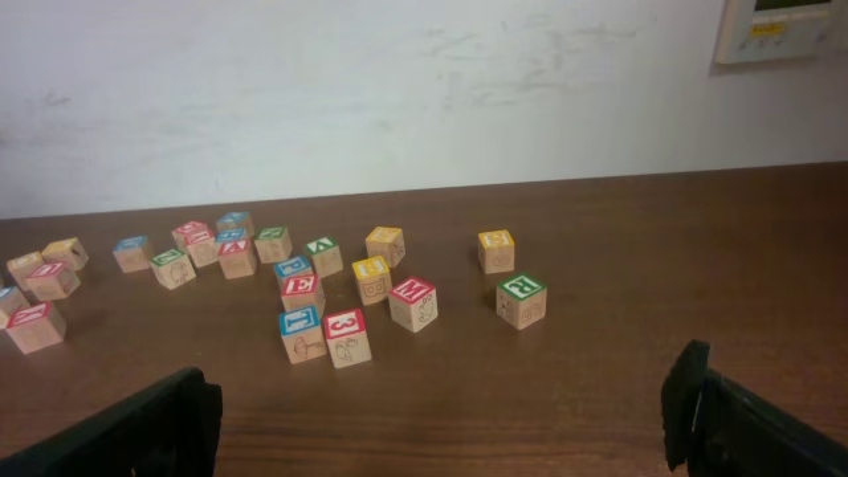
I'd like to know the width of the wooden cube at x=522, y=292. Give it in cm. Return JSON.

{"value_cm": 3.8}

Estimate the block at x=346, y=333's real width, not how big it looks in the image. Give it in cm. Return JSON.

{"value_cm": 3.0}

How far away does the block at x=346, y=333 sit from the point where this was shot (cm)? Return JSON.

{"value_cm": 32.8}

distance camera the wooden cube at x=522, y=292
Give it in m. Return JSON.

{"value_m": 0.346}

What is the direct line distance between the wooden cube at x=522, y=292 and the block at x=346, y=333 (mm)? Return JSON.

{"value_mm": 143}

